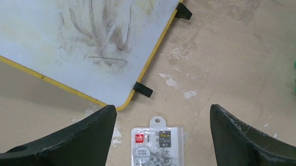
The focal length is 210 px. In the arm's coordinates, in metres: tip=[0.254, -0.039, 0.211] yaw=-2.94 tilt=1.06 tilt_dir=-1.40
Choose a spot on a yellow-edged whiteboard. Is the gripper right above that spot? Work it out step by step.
Yellow-edged whiteboard: pixel (101, 13)
Going straight down, the gripper lands at: (161, 116)
Error right in the image ≈ -0.082 m
Error up in the image ≈ 0.133 m
Image right, in the arm's axes = (cos(yaw), sin(yaw)) = (cos(-2.94), sin(-2.94)) = (-0.980, -0.200)
Image up, in the arm's axes = (-sin(yaw), cos(yaw)) = (0.200, -0.980)
Move = error right × image right + error up × image up = -0.082 × (-0.980, -0.200) + 0.133 × (0.200, -0.980) = (0.107, -0.114) m
Goal = tip + move = (0.254, -0.039) + (0.107, -0.114) = (0.361, -0.153) m
Length of the move = √(0.107² + (-0.114)²) = 0.156 m
Lined up (within 0.02 m)? 0.156 ≥ 0.02, so no
